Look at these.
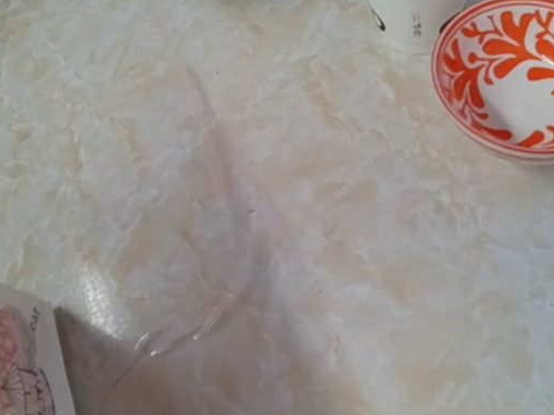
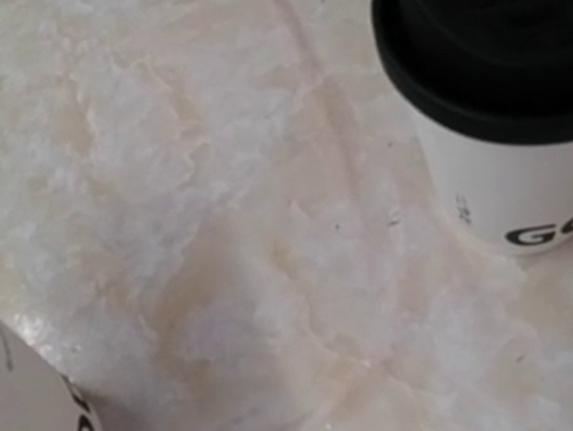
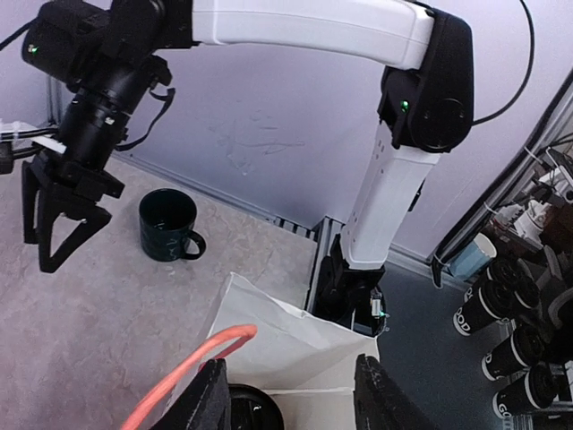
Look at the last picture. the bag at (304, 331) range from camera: 21.1 centimetres.
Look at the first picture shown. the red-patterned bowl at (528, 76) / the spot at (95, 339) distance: 33.4 centimetres.
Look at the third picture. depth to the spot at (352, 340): 21.0 centimetres.
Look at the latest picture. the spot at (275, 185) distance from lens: 67.4 centimetres.
